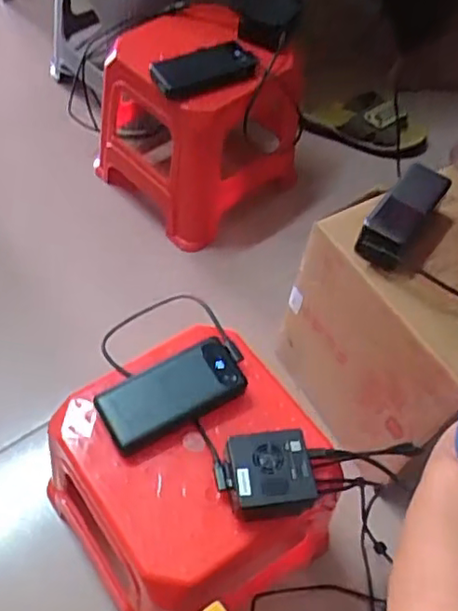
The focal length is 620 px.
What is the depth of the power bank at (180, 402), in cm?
67.7
